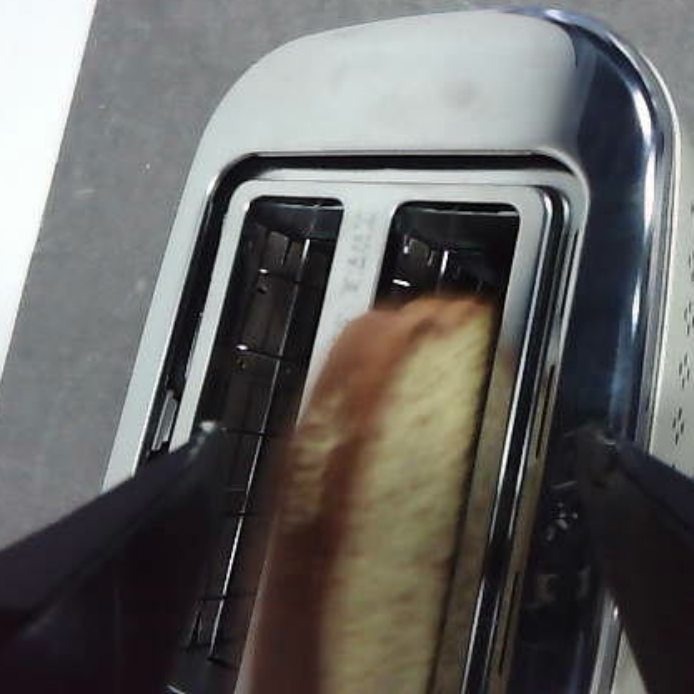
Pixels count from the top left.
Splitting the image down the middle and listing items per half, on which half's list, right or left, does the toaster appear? right
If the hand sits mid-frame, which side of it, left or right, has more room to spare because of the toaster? left
